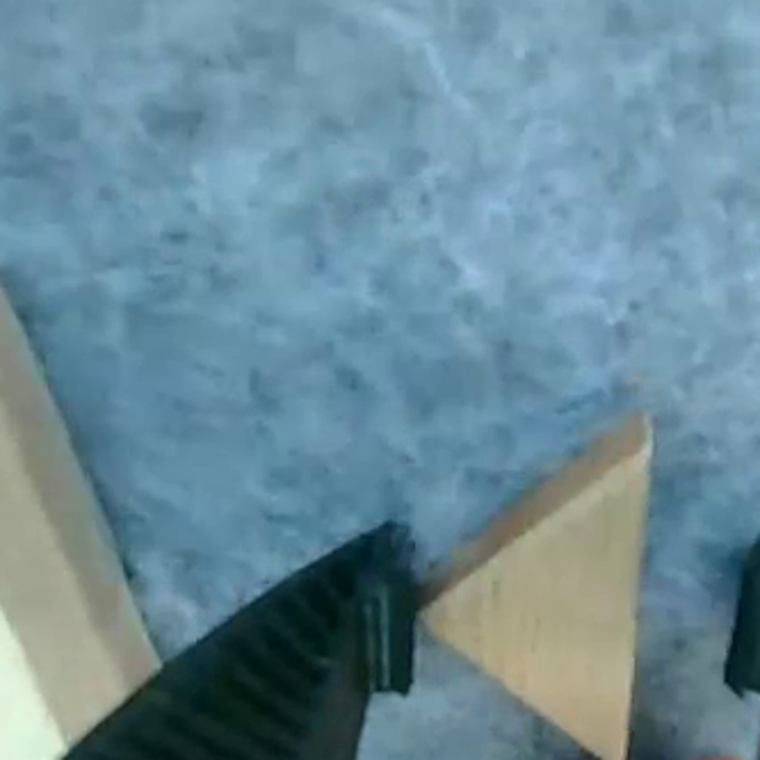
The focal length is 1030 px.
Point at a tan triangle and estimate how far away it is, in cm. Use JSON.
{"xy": [535, 599], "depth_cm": 10.6}
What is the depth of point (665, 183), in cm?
9.7
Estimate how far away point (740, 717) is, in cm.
12.5
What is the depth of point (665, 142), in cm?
9.6
